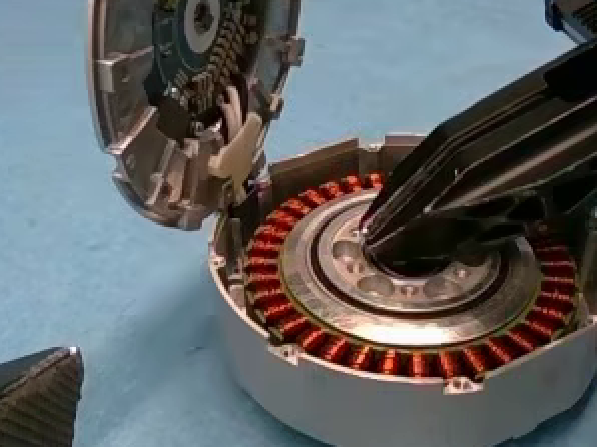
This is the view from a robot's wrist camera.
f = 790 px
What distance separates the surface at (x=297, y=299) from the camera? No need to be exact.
About 18 cm
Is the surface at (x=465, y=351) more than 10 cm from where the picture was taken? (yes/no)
Yes
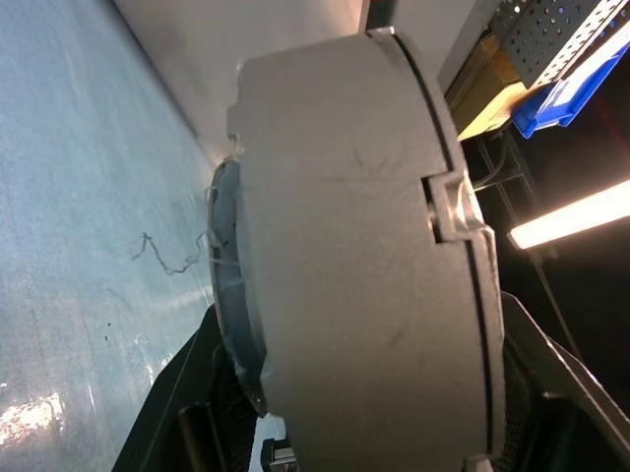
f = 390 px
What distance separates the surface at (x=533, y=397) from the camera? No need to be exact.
About 6 cm
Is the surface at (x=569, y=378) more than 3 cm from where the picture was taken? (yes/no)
Yes
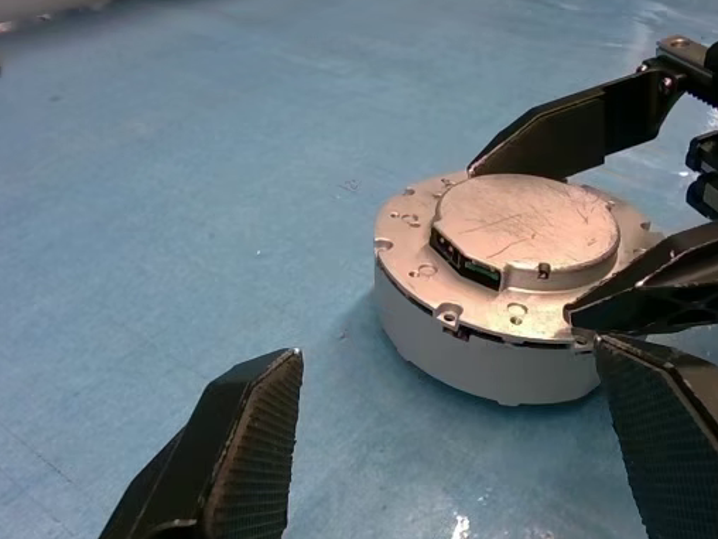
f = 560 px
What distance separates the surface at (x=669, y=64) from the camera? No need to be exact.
About 17 cm
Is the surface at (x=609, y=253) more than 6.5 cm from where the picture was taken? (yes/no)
Yes
